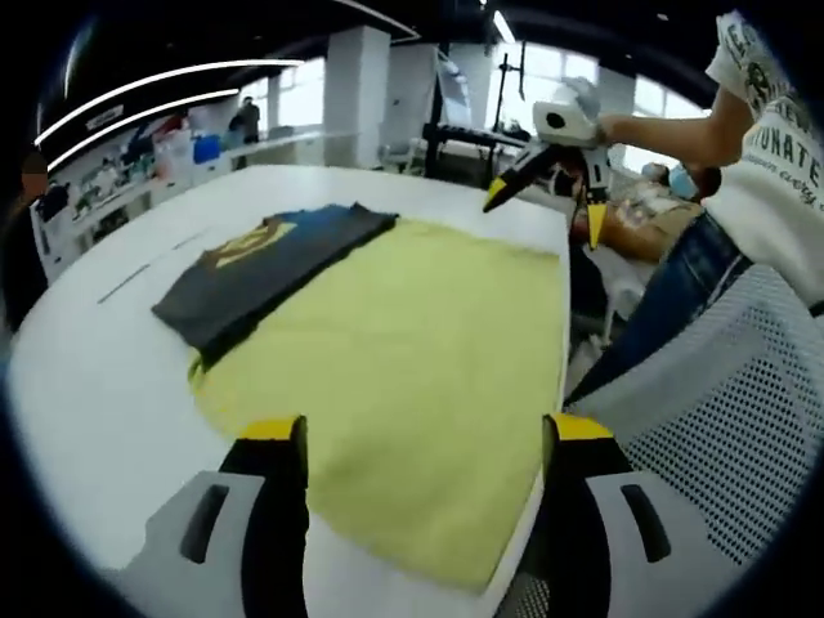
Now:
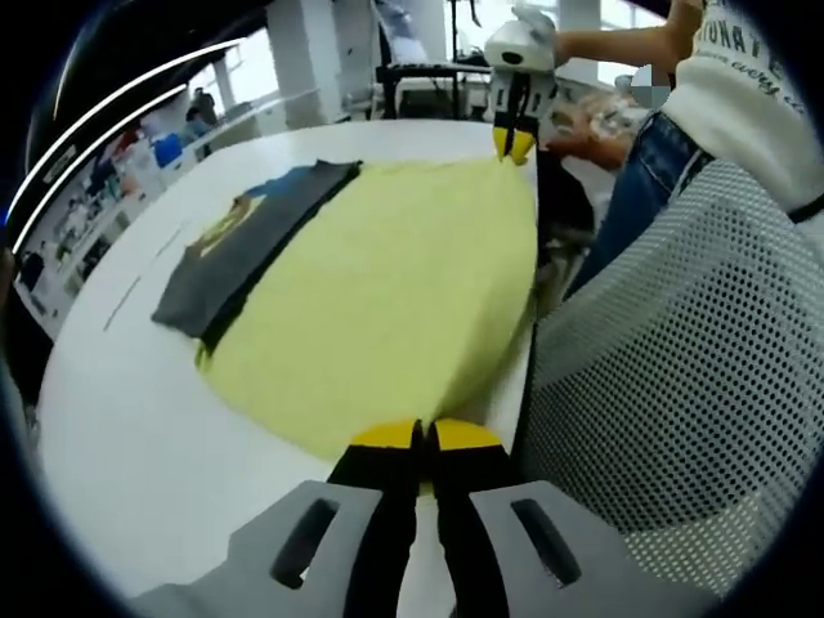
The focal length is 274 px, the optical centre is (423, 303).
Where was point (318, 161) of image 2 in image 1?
[355, 204]
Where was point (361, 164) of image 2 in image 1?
[397, 217]
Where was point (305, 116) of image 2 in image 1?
[343, 156]
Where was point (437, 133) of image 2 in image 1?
[473, 201]
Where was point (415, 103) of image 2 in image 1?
[448, 167]
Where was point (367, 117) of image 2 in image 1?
[401, 171]
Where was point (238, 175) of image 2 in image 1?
[270, 196]
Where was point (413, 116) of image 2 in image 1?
[445, 180]
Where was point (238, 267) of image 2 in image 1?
[255, 289]
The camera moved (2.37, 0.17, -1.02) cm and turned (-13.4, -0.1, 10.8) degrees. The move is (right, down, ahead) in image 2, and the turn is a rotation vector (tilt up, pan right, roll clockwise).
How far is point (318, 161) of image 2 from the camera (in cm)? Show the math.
Match in image 1: (355, 204)
Lens distortion: too large to triangulate
Depth by eye ≈ 37.3 cm
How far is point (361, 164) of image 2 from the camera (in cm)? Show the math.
Match in image 1: (397, 217)
Lens distortion: too large to triangulate
Depth by eye ≈ 36.1 cm
